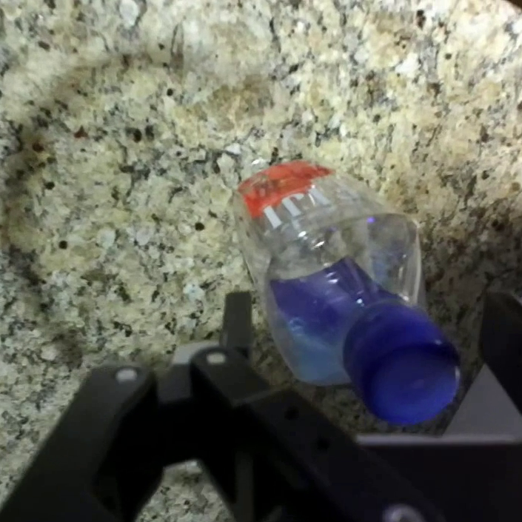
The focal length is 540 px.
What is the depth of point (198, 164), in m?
0.294
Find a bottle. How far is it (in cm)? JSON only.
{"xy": [369, 324], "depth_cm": 15.6}
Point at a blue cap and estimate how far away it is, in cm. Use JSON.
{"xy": [399, 356], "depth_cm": 14.5}
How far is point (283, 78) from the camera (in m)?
0.286
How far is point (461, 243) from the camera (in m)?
0.342
